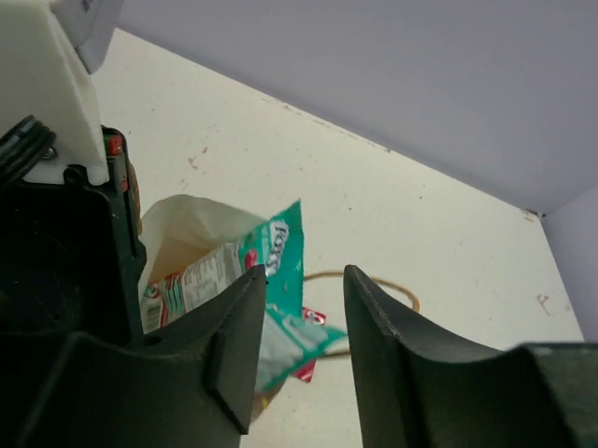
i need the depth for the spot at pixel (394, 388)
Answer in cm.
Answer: Depth: 6 cm.
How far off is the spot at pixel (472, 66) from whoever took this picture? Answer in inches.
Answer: Roughly 26 in from the viewpoint.
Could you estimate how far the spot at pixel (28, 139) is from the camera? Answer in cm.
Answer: I'd say 10 cm.
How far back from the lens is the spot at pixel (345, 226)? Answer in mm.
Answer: About 606 mm.
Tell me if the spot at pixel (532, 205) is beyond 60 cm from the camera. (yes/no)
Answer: yes
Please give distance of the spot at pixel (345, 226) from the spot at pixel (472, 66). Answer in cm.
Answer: Somewhere around 37 cm.
